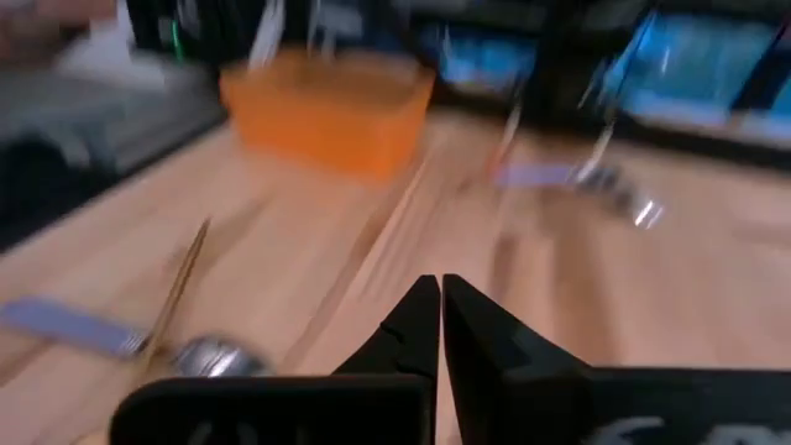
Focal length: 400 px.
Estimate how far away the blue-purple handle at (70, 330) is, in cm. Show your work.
Actual span ≈ 1.9 cm
Opposite edges: (67, 342), (76, 311)
Span in pixels = √((76 − 67)² + (342 − 311)²) = 32 px
Depth = focal length × actual span / span in pixels = 400 × 1.9 / 32 = 23.8 cm
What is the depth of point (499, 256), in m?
0.313
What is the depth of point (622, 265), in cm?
31.5
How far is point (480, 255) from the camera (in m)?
0.312
